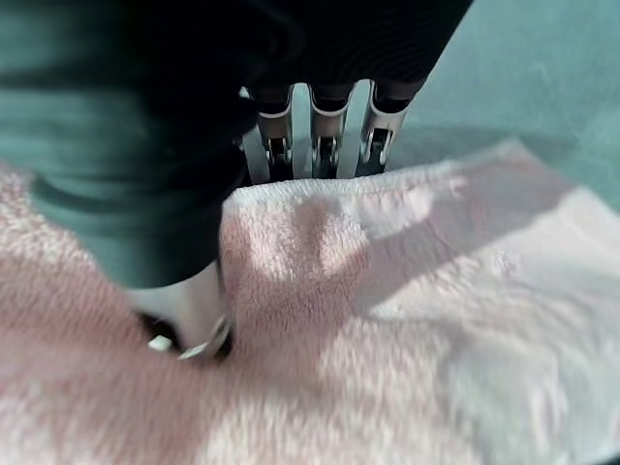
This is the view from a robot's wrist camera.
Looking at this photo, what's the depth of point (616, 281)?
14.8 centimeters

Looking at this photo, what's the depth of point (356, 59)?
9.0 centimeters

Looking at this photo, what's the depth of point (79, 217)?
7.3 centimeters

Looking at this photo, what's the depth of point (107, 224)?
7.5 centimeters

